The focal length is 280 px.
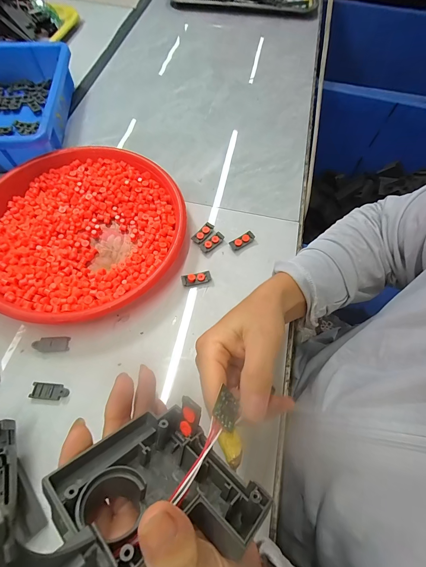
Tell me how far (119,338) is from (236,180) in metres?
0.280

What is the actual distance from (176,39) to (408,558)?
0.820 m

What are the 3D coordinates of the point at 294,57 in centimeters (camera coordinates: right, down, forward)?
(16.6, -45.9, 55.7)

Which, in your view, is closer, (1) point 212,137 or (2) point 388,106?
(1) point 212,137

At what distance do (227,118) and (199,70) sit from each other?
15.2 centimetres

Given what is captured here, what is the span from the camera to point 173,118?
18.55 inches

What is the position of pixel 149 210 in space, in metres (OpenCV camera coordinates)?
(-0.083, -0.096, 0.361)

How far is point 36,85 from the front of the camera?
0.488 m

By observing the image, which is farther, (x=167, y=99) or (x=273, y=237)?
(x=167, y=99)

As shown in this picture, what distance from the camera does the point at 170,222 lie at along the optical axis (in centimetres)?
35.0

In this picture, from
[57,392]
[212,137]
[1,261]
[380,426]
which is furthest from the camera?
[212,137]

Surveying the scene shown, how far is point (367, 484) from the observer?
6.97 inches

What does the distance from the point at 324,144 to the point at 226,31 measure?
372mm

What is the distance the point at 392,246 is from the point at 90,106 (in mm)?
521

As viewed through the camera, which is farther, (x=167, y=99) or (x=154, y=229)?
(x=167, y=99)

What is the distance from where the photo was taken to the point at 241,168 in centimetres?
42.8

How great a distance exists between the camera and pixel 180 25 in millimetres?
615

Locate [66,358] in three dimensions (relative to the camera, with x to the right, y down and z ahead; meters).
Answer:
(-0.155, 0.080, 0.292)

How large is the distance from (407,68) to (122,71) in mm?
1089

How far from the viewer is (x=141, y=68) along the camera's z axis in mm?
536

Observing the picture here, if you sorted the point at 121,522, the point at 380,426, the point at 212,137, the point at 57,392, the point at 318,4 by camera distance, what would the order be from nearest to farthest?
1. the point at 121,522
2. the point at 380,426
3. the point at 57,392
4. the point at 212,137
5. the point at 318,4

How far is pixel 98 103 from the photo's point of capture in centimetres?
48.5

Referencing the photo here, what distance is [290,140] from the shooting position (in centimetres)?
45.9
